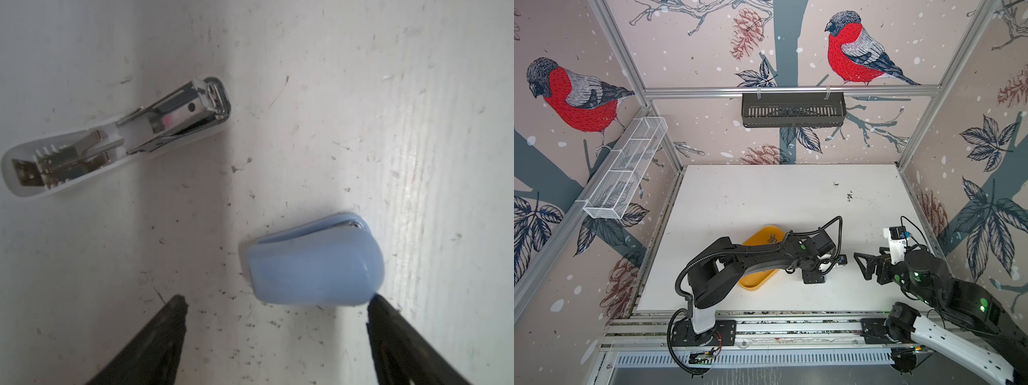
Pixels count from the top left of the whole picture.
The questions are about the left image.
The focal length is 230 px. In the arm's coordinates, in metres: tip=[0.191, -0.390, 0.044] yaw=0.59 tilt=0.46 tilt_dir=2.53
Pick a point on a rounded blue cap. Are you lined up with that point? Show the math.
Rounded blue cap: pixel (314, 261)
Where the gripper would land: (276, 296)
Gap right in the picture: about 0.016 m
Gap up in the picture: about 0.017 m
Picture right, in the arm's axes = (cos(yaw), sin(yaw)) = (cos(0.59), sin(0.59)) = (0.831, 0.556)
Picture up, in the arm's axes = (-sin(yaw), cos(yaw)) = (-0.556, 0.831)
Move = gap right * picture right + gap up * picture up = 0.016 * (0.831, 0.556) + 0.017 * (-0.556, 0.831) = (0.004, 0.023) m
Goal = tip + move = (0.191, -0.390) + (0.004, 0.023) = (0.195, -0.367) m
Distance to move = sqrt(0.004^2 + 0.023^2) = 0.023 m
Lined up (within 0.02 m)? 0.023 >= 0.02, so no
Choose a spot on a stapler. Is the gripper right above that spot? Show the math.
Stapler: pixel (116, 138)
Where the gripper would land: (276, 296)
Gap right in the picture: about -0.084 m
Gap up in the picture: about 0.066 m
Picture right, in the arm's axes = (cos(yaw), sin(yaw)) = (cos(0.59), sin(0.59)) = (0.831, 0.556)
Picture up, in the arm's axes = (-sin(yaw), cos(yaw)) = (-0.556, 0.831)
Move = gap right * picture right + gap up * picture up = -0.084 * (0.831, 0.556) + 0.066 * (-0.556, 0.831) = (-0.107, 0.008) m
Goal = tip + move = (0.191, -0.390) + (-0.107, 0.008) = (0.084, -0.382) m
Distance to move = sqrt((-0.107)^2 + 0.008^2) = 0.107 m
Lined up (within 0.02 m)? 0.107 >= 0.02, so no
